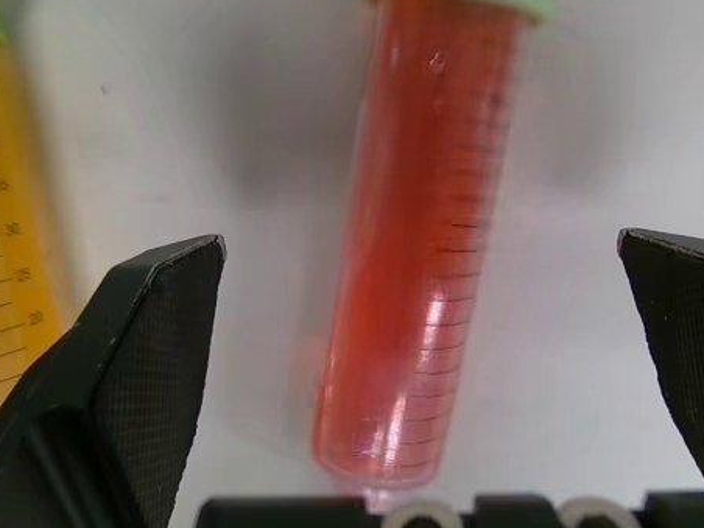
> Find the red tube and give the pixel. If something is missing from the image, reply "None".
<424, 218>
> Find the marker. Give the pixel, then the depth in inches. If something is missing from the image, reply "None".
None
